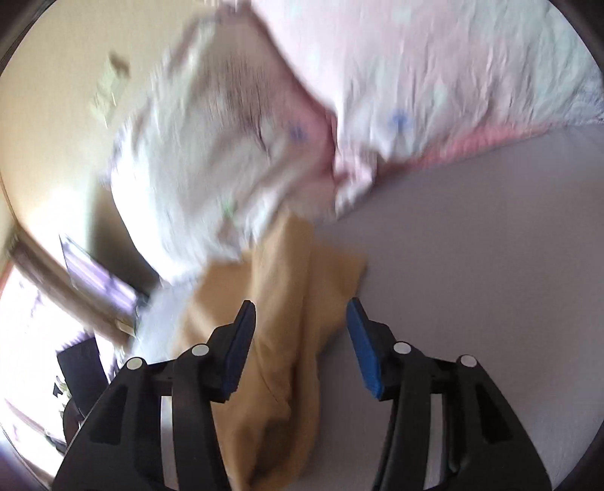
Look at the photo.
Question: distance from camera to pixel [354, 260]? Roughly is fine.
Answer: Somewhere near 8 in.

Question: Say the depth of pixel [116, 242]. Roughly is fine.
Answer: Depth: 29 in.

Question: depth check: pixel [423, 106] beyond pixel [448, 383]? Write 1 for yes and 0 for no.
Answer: 1

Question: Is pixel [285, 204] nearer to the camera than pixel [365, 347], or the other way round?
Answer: Closer: pixel [365, 347]

